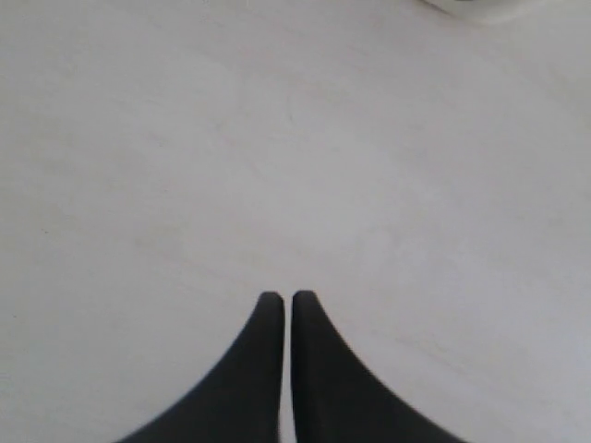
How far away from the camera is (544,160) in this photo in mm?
335

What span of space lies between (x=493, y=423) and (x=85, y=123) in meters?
0.356

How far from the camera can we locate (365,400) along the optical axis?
70mm

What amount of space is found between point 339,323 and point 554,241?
17.0 cm

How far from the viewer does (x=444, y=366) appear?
0.332m

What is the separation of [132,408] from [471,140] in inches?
11.79

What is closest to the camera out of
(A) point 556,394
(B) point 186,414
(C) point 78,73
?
(B) point 186,414

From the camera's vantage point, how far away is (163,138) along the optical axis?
1.003ft

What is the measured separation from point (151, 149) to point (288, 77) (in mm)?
105

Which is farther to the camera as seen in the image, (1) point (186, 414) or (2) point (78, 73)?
(2) point (78, 73)

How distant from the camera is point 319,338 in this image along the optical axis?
91mm

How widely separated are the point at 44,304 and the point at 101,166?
0.097 metres

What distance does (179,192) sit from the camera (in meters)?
0.308

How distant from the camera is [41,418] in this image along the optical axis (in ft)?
0.997

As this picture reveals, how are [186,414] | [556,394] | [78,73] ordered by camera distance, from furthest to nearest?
[556,394] → [78,73] → [186,414]

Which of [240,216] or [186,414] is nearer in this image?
[186,414]

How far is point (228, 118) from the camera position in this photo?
31.0cm

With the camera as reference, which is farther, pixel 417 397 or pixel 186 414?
pixel 417 397

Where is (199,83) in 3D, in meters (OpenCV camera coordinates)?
(-0.064, -0.080, 0.307)

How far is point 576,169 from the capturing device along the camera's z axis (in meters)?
0.338

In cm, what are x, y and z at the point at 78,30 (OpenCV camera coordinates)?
(-13.9, -11.1, 29.8)

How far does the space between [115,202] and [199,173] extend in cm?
5.8

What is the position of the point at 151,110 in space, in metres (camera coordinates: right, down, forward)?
(-0.095, -0.062, 0.304)
